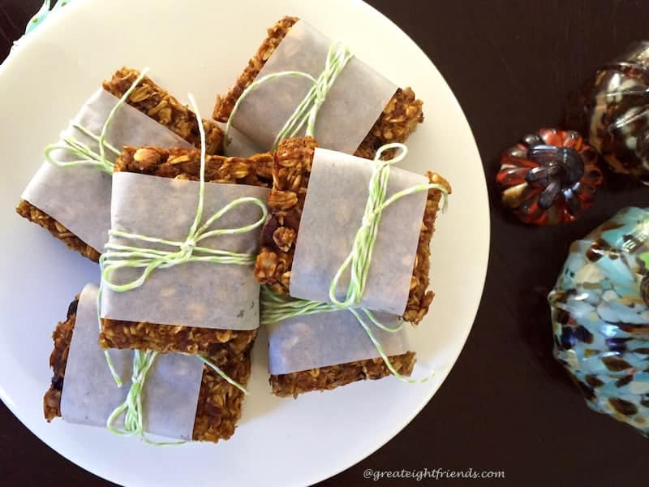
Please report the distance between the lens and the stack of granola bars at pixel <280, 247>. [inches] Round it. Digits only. 15
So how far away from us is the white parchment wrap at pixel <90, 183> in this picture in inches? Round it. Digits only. 16
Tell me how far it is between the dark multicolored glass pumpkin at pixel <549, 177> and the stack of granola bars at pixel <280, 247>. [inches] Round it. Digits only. 7
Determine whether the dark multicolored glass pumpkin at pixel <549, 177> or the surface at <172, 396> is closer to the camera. surface at <172, 396>
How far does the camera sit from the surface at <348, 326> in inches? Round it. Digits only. 16
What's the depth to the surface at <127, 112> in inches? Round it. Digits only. 16
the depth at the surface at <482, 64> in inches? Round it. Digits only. 20
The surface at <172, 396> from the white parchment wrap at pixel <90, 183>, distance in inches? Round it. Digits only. 4
